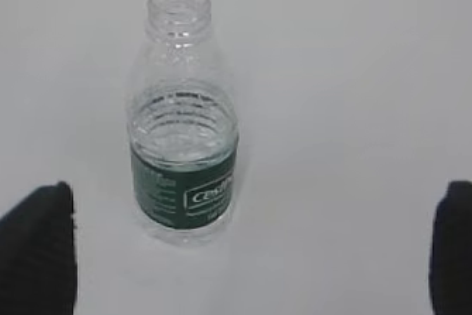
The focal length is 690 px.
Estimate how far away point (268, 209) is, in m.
0.439
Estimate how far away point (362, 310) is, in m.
0.395
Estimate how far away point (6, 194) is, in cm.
43.4
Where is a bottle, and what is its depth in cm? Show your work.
Pixel: (183, 122)
Edge pixels: (127, 116), (232, 108)
Size in the image = √((232 - 127)² + (116 - 108)²) = 105 px
Real size ≈ 5.5 cm
Distance from the camera = focal length × real size / size in the image = 690 × 5.5 / 105 = 36.1 cm
